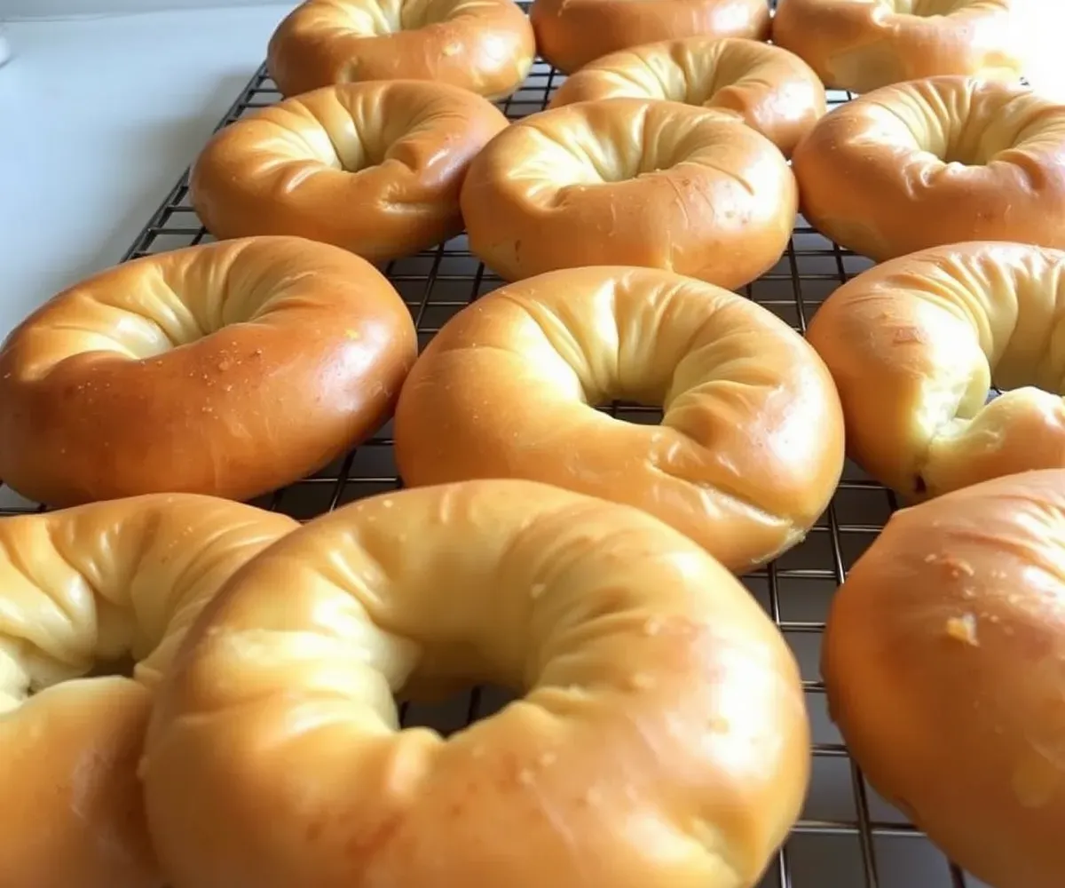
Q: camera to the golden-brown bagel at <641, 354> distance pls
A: around 0.411 metres
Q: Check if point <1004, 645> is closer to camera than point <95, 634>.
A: yes
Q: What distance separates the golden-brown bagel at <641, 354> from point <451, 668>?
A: around 0.107 metres
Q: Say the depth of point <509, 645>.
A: around 0.332 metres
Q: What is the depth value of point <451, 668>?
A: around 0.341 metres
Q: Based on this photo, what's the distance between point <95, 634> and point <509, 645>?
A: around 0.094 metres
